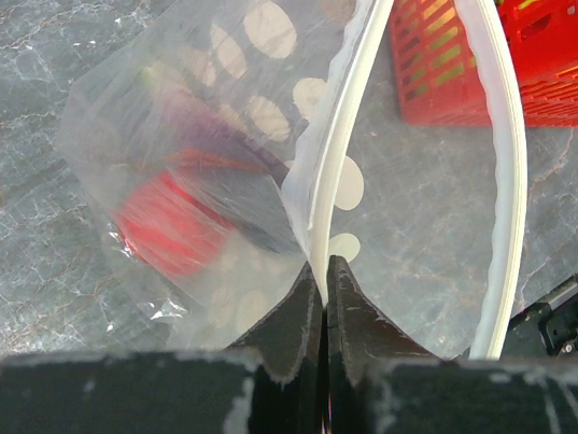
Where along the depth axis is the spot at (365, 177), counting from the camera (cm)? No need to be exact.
Roughly 42 cm.
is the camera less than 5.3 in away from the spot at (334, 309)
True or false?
True.
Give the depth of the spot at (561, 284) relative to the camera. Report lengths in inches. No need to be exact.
About 19 in from the camera.
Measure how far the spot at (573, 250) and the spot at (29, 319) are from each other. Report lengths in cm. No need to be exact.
Approximately 52 cm.
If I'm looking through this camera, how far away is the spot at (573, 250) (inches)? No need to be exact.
Close to 20 in.
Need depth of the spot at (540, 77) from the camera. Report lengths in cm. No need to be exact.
Depth: 28 cm.
